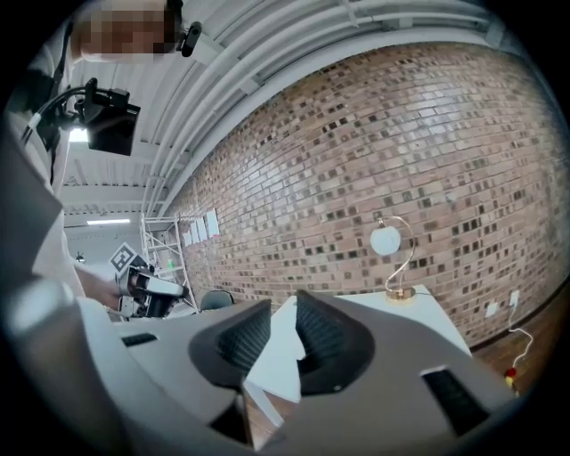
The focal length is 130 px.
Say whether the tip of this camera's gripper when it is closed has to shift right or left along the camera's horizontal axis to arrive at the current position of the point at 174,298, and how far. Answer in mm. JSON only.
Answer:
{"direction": "left", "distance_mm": 241}

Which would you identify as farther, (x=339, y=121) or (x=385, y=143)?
(x=339, y=121)

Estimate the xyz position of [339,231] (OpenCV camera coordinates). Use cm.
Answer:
(32.9, 2.5, 74.7)

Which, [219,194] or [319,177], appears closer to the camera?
[319,177]

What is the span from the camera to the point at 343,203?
2.385ft

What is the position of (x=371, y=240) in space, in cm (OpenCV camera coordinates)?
(42.5, 6.8, 57.4)

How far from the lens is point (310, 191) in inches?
32.56

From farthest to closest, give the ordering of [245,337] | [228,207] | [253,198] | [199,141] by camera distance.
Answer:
1. [199,141]
2. [228,207]
3. [253,198]
4. [245,337]

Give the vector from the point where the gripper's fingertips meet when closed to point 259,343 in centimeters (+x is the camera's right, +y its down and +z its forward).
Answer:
(-1.1, 3.4, -2.6)

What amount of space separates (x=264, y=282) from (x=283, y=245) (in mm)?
396

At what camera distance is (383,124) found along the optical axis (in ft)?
1.824

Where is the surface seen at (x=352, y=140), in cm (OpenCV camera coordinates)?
(41.0, -51.7, 66.5)

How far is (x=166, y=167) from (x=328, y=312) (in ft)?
8.762

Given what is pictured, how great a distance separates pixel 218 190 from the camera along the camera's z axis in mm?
1361

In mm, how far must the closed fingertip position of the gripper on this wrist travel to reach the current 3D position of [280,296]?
1024

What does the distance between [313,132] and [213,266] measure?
5.673ft

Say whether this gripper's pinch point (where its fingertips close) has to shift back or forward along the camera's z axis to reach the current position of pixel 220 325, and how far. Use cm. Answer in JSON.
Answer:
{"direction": "back", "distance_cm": 4.7}

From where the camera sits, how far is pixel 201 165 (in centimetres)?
158.5

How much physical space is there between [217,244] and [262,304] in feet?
4.981

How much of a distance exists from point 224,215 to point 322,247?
1017mm

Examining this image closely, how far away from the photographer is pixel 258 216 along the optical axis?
106.6 cm

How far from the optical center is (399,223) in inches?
22.64

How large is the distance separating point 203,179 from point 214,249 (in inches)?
36.43

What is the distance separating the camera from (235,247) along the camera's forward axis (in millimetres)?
1247

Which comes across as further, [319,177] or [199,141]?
[199,141]

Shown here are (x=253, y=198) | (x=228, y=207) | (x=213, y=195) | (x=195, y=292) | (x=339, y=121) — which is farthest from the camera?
(x=195, y=292)

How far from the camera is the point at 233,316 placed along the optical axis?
0.070m
